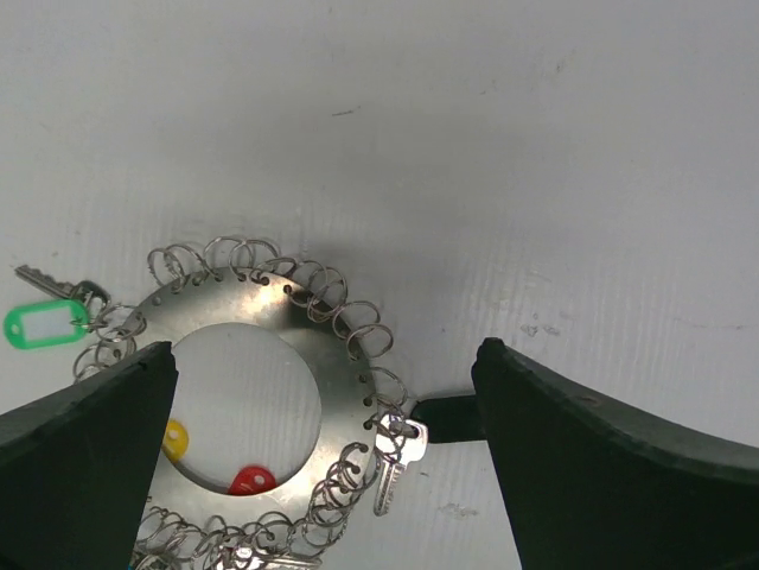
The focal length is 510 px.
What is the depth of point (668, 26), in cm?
21.6
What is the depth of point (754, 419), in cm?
22.7
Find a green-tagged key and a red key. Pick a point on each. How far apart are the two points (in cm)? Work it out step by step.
Green-tagged key: pixel (43, 323), depth ≈ 26.0 cm
Red key: pixel (255, 480), depth ≈ 25.7 cm
Offset across the image ≈ 13.4 cm
Depth offset = 26.0 − 25.7 = 0.3 cm
Straight-line distance = √(offset across the image² + depth offset²) = √(13.4² + 0.3²) = 13.4 cm
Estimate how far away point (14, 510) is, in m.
0.074
